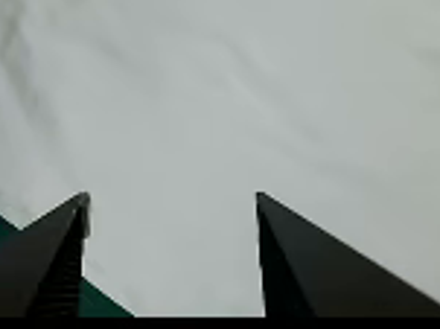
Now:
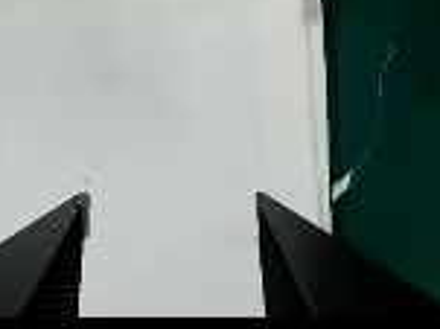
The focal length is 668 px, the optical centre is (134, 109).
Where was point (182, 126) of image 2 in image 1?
[423, 250]
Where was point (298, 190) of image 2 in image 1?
out of view
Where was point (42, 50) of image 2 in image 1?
[322, 142]
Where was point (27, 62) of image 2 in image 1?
[303, 147]
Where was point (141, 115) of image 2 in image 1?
[389, 227]
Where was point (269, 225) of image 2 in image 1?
on the gripper
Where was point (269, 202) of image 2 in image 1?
on the gripper
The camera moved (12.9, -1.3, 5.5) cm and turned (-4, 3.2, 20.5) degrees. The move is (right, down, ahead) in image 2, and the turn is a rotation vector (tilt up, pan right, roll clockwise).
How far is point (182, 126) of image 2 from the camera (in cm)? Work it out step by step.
In image 1: (423, 250)
Lens distortion: small
Corrected for the turn = (423, 250) rotated by (4, -3.2, -20.5) degrees = (400, 100)
Parallax in x = 400 − 182 = 218 px
Pixels from centre = 400 − 134 = 266 px
Depth = (focal length × move right − pixels from centre × move ahead) ÷ parallax = (668 × 12.9 − 266 × 5.5) ÷ 218 = (8617.2 − 1463) ÷ 218 = 7154.2 ÷ 218 = 32.8 cm
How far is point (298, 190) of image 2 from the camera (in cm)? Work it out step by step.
In image 1: out of view, so can't triangulate
Estimated depth ≈ 32.3 cm
